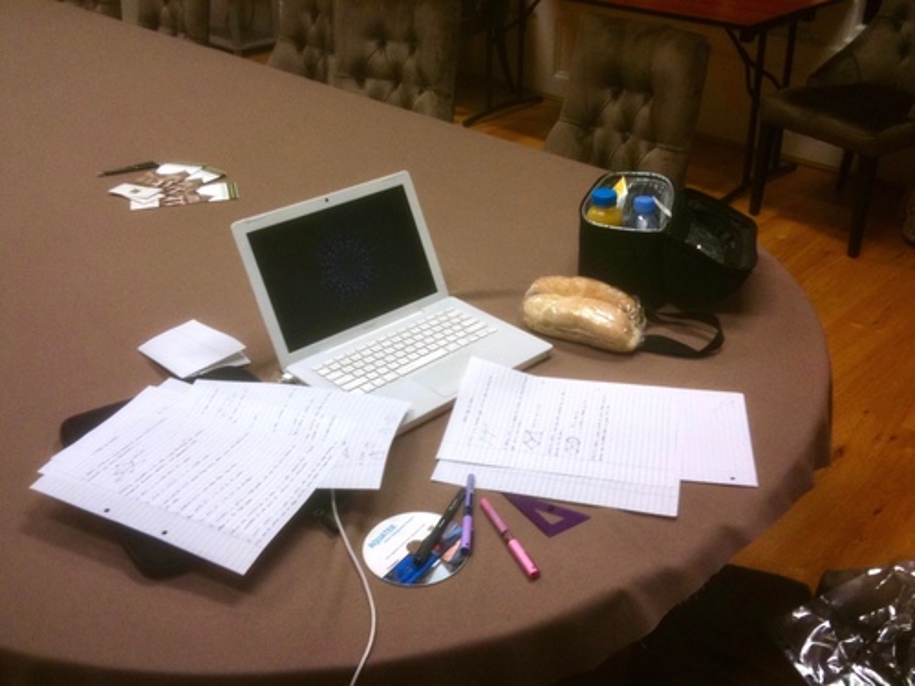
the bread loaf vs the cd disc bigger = the bread loaf
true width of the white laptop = 0.3 metres
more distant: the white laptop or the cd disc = the white laptop
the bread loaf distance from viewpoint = 1.9 metres
